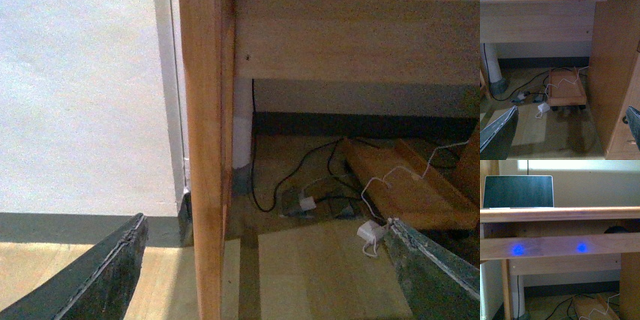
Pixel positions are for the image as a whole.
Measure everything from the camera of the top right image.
Query: Which one's nearer, the point at [564, 130] or the white adapter located at [543, 107]? Format: JSON
Result: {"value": "point at [564, 130]"}
Query: How far is the point at [587, 86] from me, looking through this camera? [cm] Format: JSON
Result: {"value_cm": 87.3}
Query: In this photo, does the point at [597, 150] lie less than 30cm from the point the shot was taken from? Format: JSON
Result: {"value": false}
Query: Say the depth of the point at [622, 151]. [cm] Format: JSON
Result: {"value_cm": 56.4}
Query: which is deeper the point at [573, 132] or the point at [484, 132]
Format: JSON
Result: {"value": "point at [573, 132]"}
Query: depth from camera for the point at [583, 112]
[cm] Format: JSON
Result: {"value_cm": 88.0}
